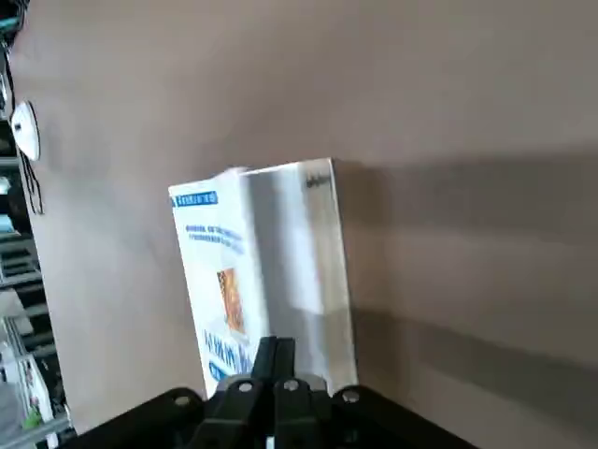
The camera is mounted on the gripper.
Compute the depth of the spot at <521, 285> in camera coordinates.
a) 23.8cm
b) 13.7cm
b
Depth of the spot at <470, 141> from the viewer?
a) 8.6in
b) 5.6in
b
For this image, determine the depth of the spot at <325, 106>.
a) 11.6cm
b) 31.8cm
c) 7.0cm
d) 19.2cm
d
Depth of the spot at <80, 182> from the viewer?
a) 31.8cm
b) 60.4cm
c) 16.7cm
b
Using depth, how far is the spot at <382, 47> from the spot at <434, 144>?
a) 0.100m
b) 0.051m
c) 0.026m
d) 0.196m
b
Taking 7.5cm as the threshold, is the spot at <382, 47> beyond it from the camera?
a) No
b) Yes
b
